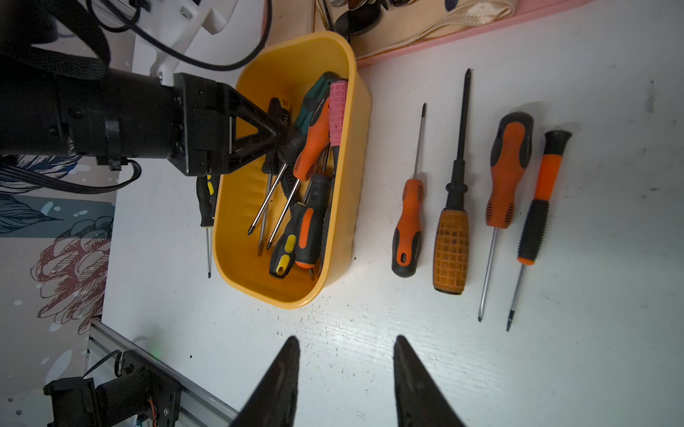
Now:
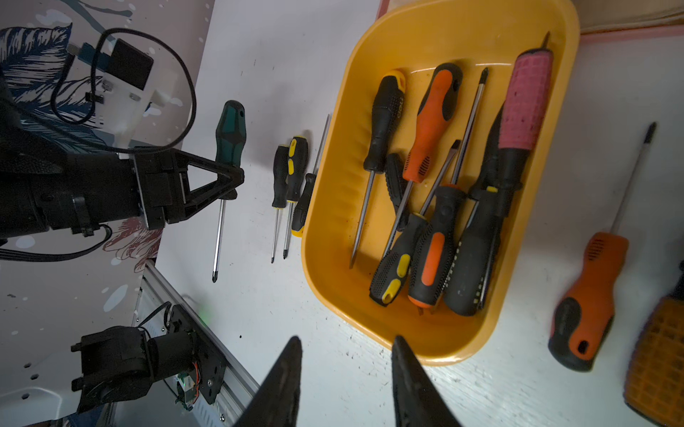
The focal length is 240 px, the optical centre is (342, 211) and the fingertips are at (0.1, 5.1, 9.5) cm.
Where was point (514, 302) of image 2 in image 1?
[375, 245]
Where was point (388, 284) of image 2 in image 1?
[279, 259]
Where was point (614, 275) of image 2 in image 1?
[416, 205]
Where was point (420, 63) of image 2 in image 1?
[298, 86]
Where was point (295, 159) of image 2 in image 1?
[212, 181]
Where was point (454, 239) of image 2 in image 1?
[323, 211]
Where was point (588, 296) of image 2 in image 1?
[402, 223]
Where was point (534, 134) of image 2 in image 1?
[343, 132]
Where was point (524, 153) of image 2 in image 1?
[338, 148]
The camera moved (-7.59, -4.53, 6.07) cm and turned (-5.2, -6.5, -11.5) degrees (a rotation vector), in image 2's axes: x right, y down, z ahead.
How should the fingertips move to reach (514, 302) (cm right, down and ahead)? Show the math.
In image 1: (375, 245)
Lens distortion: small
With the camera's turn undone = (375, 245) rotated by (5.2, 6.5, 11.5) degrees = (397, 232)
Disparity in x = 397 - 514 = -117 px
Pixels from centre = 397 - 342 = 55 px
Depth = (focal length * move right - pixels from centre * move ahead) / disparity = (240 * (-7.59) - 55 * 6.07) / (-117) = (-1821.6 - 333.85) / (-117) = -2155.45 / (-117) = 18.4 cm
Right of the camera ≈ 13.3 cm
Down from the camera ≈ 6.5 cm
Offset = (right, down, depth) - fingertips = (13.3, 6.5, 18.4) - (0.1, 5.1, 9.5) = (13.2, 1.4, 8.9) cm
Between the fingers? no
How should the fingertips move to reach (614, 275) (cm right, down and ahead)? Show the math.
In image 1: (416, 205)
Lens distortion: small
With the camera's turn undone = (416, 205) rotated by (5.2, 6.5, 11.5) degrees = (449, 201)
Disparity in x = 449 - 614 = -165 px
Pixels from centre = 449 - 342 = 107 px
Depth = (focal length * move right - pixels from centre * move ahead) / disparity = (240 * (-7.59) - 107 * 6.07) / (-165) = (-1821.6 - 649.49) / (-165) = -2471.09 / (-165) = 15.0 cm
Right of the camera ≈ 17.1 cm
Down from the camera ≈ 3.8 cm
Offset = (right, down, depth) - fingertips = (17.1, 3.8, 15.0) - (0.1, 5.1, 9.5) = (17.0, -1.3, 5.5) cm
Between the fingers? no
